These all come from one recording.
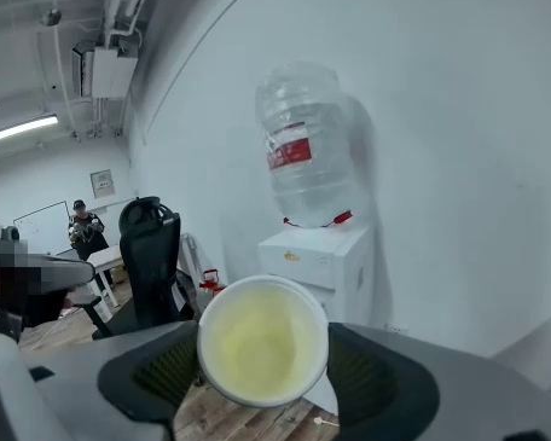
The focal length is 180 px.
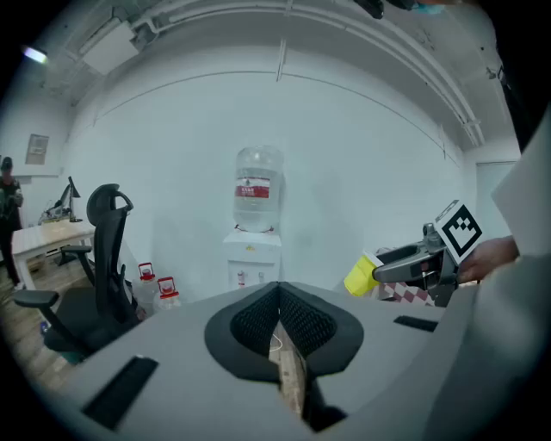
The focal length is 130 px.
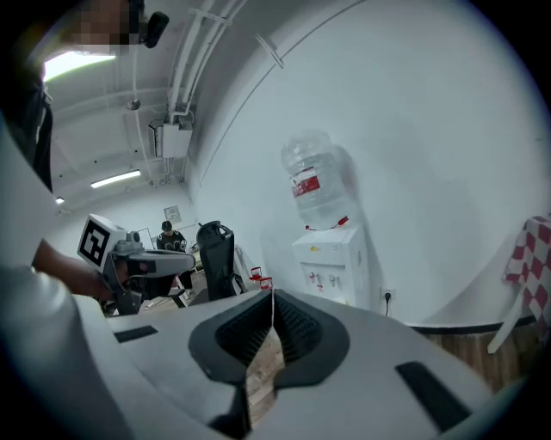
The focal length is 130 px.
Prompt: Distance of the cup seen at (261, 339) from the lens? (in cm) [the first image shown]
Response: Depth: 8.9 centimeters.

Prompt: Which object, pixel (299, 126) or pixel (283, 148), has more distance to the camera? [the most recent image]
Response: Pixel (299, 126) is farther.

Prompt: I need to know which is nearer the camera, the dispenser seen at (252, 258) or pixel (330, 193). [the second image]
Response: It looks like the dispenser seen at (252, 258) is nearer.

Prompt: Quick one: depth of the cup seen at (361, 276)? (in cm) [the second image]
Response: 20.3 centimeters from the camera.

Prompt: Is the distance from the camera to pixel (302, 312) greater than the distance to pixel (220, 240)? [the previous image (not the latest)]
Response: No

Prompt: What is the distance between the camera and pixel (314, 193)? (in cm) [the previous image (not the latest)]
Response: 87.4 centimeters.

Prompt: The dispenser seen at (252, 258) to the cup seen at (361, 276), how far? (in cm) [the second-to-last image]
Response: roughly 49.9 centimeters

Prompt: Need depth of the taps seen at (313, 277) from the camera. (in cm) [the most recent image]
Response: 62.6 centimeters from the camera.

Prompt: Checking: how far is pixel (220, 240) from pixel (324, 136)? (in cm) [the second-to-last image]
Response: Estimated: 107.6 centimeters.

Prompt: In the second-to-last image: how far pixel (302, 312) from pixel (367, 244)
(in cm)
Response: Around 117.0 centimeters, point to point.

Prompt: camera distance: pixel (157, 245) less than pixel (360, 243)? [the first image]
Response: No

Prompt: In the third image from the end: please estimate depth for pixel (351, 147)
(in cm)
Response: Pixel (351, 147) sits about 56.6 centimeters away.

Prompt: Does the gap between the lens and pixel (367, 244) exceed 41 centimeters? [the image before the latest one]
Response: Yes

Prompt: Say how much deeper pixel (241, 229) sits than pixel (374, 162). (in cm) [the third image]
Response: Estimated 107.6 centimeters.

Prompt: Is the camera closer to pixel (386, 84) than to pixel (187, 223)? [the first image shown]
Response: Yes

